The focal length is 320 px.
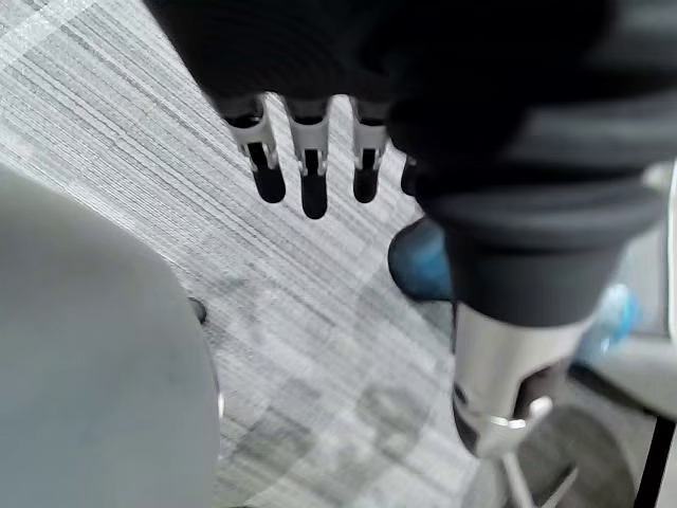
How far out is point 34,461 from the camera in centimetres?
12.1

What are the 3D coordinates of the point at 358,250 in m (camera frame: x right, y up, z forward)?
(0.020, 0.027, 0.636)

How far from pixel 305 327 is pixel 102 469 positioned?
1.421 feet

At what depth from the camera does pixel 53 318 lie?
142mm

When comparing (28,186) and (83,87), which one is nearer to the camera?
(28,186)

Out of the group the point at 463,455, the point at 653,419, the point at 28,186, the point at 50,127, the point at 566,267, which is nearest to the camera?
the point at 566,267

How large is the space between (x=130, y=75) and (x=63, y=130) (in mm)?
137

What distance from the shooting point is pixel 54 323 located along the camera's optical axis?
0.467 ft

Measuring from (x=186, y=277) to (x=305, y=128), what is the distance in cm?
46.6

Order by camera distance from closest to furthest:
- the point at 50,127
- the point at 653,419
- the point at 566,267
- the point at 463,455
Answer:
the point at 566,267
the point at 50,127
the point at 463,455
the point at 653,419

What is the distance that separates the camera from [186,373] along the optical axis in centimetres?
20.1

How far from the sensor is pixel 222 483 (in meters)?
0.491

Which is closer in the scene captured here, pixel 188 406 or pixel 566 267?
pixel 566 267

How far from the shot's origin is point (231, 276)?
0.536 m

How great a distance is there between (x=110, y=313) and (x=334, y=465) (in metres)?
0.527

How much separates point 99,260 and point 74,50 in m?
0.551

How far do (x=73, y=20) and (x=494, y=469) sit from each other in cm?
114.7

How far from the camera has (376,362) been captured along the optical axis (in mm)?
618

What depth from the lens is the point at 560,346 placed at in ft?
0.236

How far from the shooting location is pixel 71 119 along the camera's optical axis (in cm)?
48.1

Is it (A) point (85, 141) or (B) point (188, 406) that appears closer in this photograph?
(B) point (188, 406)

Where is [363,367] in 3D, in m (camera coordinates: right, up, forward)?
(0.029, -0.199, 0.606)

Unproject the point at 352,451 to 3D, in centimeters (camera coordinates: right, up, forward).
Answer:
(0.8, -34.2, 57.8)
